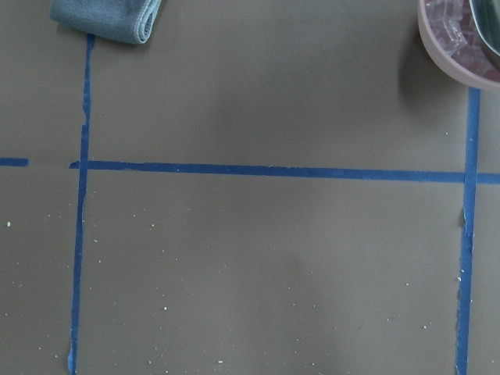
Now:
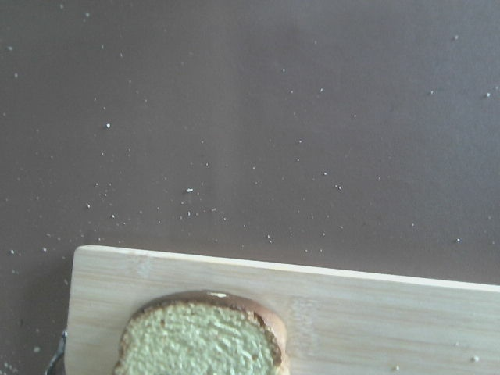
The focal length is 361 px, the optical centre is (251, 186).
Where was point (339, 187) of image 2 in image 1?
out of view
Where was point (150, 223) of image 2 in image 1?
out of view
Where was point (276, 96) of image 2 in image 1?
[282, 310]
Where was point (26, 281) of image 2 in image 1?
out of view
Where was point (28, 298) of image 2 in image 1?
out of view
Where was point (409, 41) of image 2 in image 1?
[375, 285]
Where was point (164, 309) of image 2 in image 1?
out of view
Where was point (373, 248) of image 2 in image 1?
out of view
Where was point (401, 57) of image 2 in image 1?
[369, 296]
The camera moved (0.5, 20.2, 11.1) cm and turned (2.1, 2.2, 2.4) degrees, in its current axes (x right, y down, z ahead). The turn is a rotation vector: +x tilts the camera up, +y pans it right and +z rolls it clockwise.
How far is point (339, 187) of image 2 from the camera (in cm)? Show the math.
In image 1: out of view, so can't triangulate
Estimated depth ≈ 24.4 cm
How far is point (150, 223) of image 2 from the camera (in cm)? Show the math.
In image 1: out of view, so can't triangulate
Estimated depth ≈ 26.3 cm
